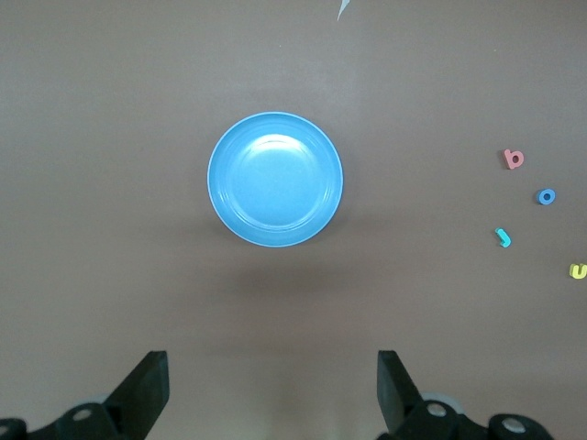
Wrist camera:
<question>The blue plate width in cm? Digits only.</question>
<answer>19.8</answer>
